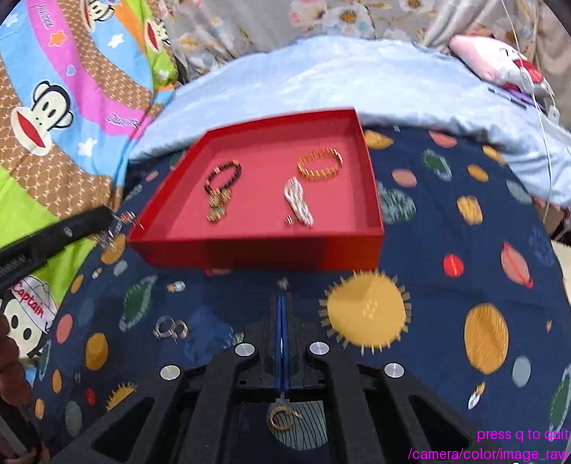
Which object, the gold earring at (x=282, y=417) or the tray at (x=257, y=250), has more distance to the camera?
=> the tray
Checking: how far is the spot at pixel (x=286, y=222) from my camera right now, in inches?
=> ~9.6 inches
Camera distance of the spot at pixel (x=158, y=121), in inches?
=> ~21.1 inches
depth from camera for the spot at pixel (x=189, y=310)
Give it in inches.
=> ~7.8 inches
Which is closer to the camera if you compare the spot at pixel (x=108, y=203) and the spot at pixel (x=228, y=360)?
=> the spot at pixel (x=228, y=360)
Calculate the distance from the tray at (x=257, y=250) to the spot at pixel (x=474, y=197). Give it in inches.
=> ~9.9 inches
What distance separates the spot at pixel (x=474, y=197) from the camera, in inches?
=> ~8.4 inches
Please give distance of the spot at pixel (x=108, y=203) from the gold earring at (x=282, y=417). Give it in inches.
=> ~19.0 inches
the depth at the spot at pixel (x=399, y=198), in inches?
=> ~9.2 inches
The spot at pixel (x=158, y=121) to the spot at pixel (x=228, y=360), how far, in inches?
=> ~26.3 inches
